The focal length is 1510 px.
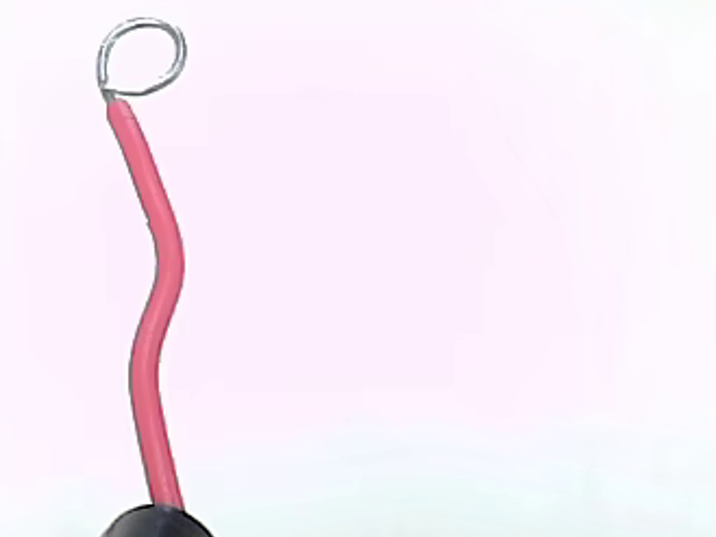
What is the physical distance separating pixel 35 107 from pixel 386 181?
6.5 cm

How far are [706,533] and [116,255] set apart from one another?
0.108 meters

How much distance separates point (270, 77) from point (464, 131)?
36mm

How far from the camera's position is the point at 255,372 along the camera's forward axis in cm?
24.4

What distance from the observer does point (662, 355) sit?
0.244 metres

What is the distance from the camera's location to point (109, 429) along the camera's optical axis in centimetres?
24.0

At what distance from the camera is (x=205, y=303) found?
0.817 ft

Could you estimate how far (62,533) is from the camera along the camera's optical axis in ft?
0.762

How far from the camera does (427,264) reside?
0.824 ft

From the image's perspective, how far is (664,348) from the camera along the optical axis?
244 millimetres

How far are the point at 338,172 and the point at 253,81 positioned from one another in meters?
0.024

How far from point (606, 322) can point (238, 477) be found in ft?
0.214

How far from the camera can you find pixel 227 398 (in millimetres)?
242

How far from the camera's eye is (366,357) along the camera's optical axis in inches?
9.62

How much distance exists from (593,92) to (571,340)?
0.048 meters

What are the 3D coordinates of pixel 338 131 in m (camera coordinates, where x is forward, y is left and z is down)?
(0.262, 0.003, -0.024)

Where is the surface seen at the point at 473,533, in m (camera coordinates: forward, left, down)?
(0.232, -0.018, 0.042)

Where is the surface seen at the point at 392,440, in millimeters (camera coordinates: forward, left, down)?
(238, -6, 27)
